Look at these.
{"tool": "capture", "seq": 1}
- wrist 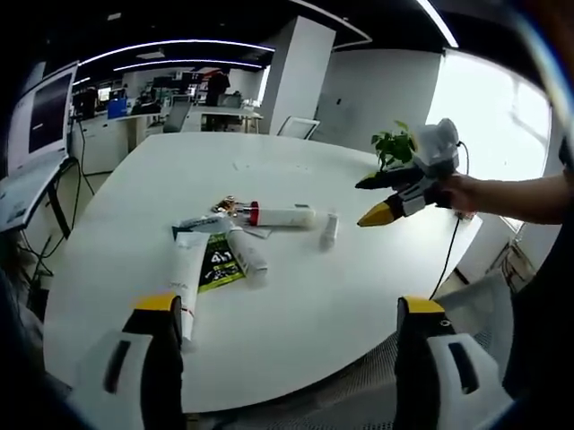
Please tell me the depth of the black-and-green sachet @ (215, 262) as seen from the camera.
27cm.
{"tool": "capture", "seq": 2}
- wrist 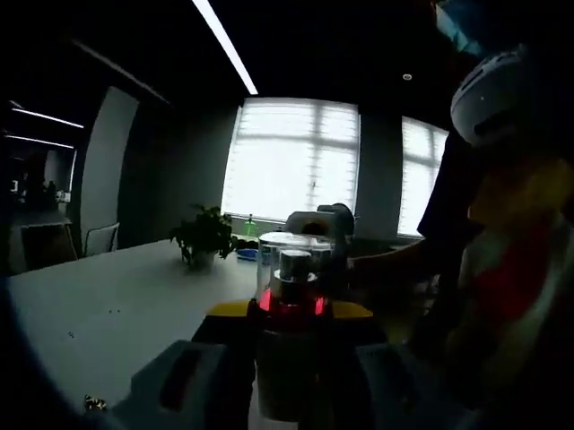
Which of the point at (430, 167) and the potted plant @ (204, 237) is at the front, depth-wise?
The potted plant @ (204, 237).
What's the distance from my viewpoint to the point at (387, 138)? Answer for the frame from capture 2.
228cm.
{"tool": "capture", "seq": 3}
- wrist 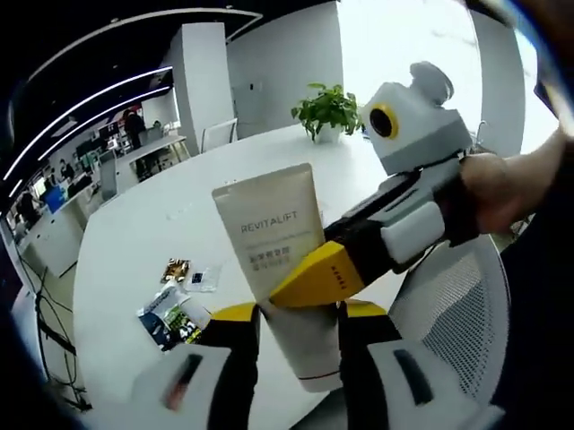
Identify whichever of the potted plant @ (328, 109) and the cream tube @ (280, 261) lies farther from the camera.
The potted plant.
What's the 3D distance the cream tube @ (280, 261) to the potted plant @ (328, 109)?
95cm.
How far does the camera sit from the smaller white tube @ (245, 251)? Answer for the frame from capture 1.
27cm.
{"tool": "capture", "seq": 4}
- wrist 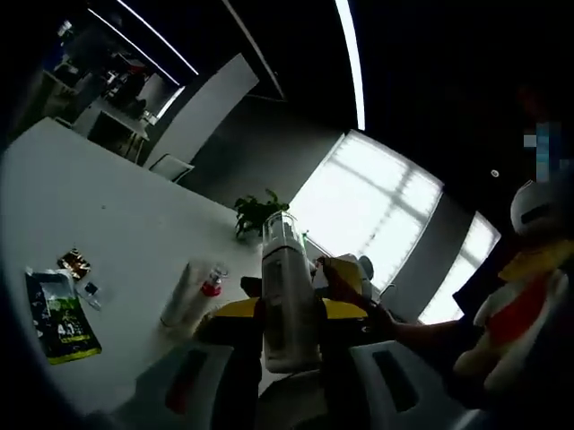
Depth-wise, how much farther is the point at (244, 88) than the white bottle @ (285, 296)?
255cm.
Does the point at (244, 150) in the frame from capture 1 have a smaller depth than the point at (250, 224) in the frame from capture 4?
Yes.
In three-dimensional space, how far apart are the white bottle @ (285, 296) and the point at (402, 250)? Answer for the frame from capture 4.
256cm.
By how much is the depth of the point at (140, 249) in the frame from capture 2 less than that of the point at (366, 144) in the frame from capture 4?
170cm.
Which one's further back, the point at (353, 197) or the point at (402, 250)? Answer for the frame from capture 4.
The point at (353, 197).
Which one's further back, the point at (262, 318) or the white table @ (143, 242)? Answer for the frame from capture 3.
The white table @ (143, 242).
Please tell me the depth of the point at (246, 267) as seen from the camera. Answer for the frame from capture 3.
9cm.
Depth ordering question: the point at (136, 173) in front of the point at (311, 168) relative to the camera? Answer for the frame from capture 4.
Yes.
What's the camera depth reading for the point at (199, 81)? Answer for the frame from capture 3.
204cm.
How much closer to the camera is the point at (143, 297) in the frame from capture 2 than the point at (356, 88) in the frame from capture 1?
218cm.
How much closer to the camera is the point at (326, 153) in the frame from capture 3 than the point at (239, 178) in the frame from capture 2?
174cm.
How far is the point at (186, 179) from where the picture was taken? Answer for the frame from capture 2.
254cm.
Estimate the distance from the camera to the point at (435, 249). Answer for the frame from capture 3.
26cm.
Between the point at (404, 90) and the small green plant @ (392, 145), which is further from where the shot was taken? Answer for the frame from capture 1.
The point at (404, 90).
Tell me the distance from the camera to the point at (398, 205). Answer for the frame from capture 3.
9cm.
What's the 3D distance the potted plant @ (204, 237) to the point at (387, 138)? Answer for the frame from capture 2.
258cm.
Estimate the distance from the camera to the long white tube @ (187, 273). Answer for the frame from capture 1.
21cm.
